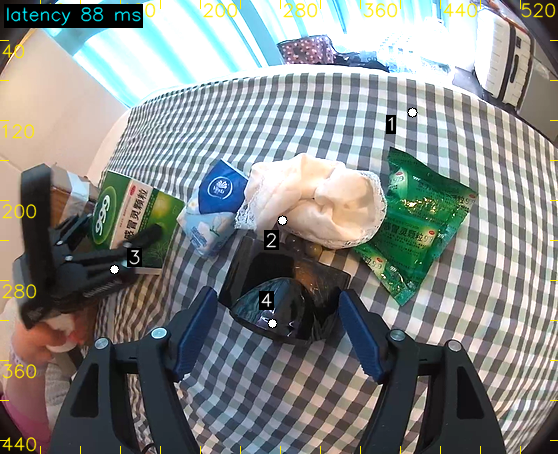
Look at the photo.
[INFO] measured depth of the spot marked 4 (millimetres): 105
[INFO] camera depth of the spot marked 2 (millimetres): 149
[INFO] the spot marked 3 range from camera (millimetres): 121
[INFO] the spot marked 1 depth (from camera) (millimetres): 160
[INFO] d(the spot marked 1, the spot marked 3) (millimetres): 296
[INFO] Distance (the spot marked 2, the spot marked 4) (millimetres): 71
